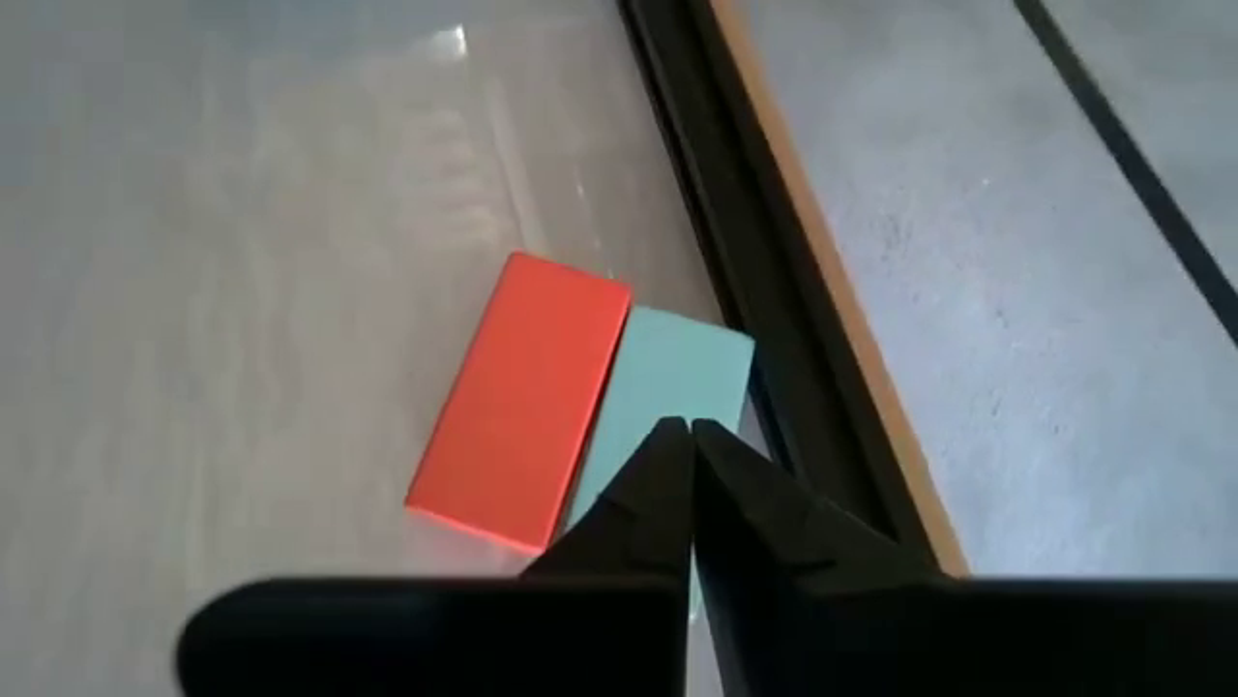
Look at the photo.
1. Approaching the red block at (492, 481) to sweep it over to the light-blue block at (681, 366): come at it from the left or right, in camera terms?
left
2. After a horizontal flip of the image, would the light-blue block at (681, 366) sit on the left side of the red block at (492, 481)?
yes
